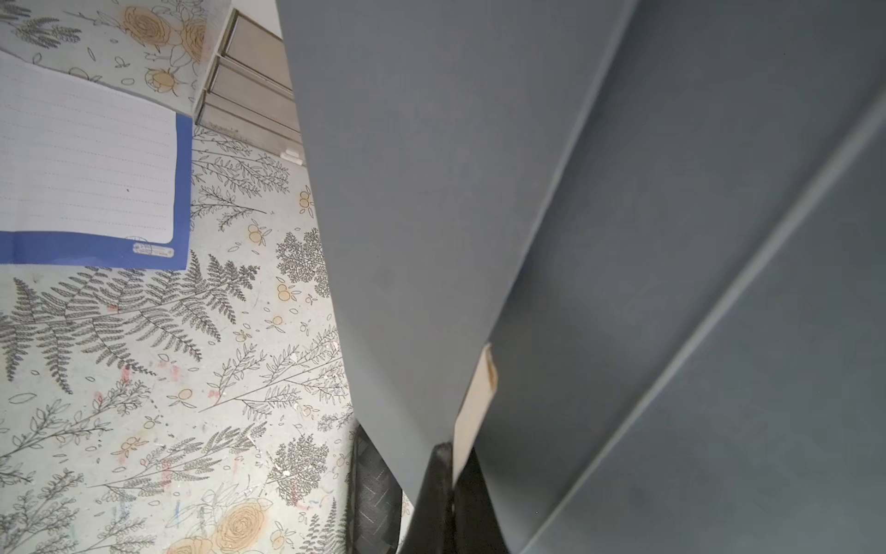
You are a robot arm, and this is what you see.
- Ignoring left-right and up-down, how far ahead of the fingers along the gripper's axis is the blue-bordered lined sheet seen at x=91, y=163?
a: 264mm
b: 390mm
c: 179mm
- c: 179mm
- Before grasping the blue-bordered lined sheet, what lateral and vertical alignment move is needed?
a: right: 264mm; up: 55mm
b: left: 264mm; down: 55mm
c: left: 264mm; up: 55mm
d: right: 264mm; down: 55mm
- c: left: 264mm; up: 55mm
- How far sideways must you move the gripper to be aligned with the envelope?
- Right: 6mm.
- Should the gripper go up or down in the onboard camera view so it's aimed squarely at the envelope?
a: up
b: down
- a: up
